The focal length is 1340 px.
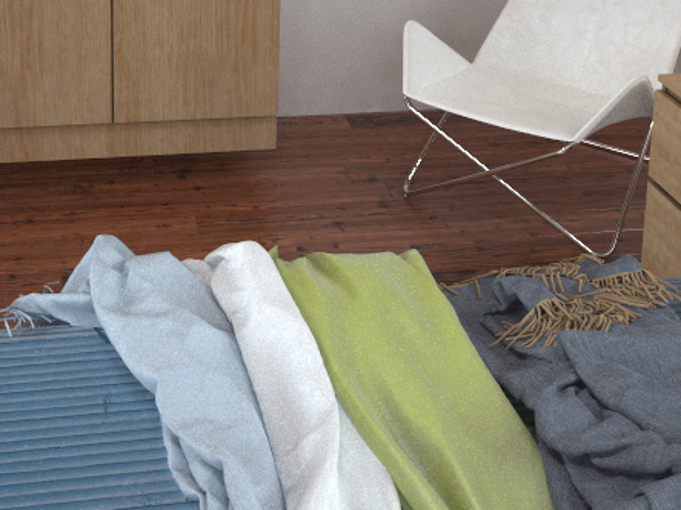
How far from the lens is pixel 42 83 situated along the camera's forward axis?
3459mm

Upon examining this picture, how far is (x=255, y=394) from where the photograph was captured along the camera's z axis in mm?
2213

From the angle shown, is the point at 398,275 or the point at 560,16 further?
the point at 560,16

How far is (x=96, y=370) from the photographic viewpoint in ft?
7.60

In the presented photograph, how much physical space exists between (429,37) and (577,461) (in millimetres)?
1881

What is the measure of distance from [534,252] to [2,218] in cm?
136

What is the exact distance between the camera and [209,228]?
3.53 m

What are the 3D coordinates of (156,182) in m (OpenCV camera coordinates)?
(-0.51, -0.20, 3.78)

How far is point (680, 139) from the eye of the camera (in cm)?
305

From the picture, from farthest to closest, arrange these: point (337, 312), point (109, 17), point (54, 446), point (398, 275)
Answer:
point (109, 17)
point (398, 275)
point (337, 312)
point (54, 446)

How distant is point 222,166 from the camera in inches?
153

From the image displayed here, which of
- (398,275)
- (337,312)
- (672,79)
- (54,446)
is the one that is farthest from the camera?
(672,79)

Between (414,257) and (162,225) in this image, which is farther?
(162,225)

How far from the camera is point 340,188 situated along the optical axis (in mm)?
3783

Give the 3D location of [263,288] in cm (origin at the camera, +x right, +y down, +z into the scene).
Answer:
(-13, 5, 235)

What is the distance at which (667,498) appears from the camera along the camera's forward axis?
1696 mm

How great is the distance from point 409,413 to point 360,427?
0.08 m

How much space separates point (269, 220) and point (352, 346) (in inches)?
53.7

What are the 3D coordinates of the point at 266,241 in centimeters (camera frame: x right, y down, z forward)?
(-19, -4, 347)

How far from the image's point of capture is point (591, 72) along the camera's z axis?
3.72 meters

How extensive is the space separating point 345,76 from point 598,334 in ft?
7.29

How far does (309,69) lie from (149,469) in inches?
91.4

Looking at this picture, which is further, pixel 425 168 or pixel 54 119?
pixel 425 168
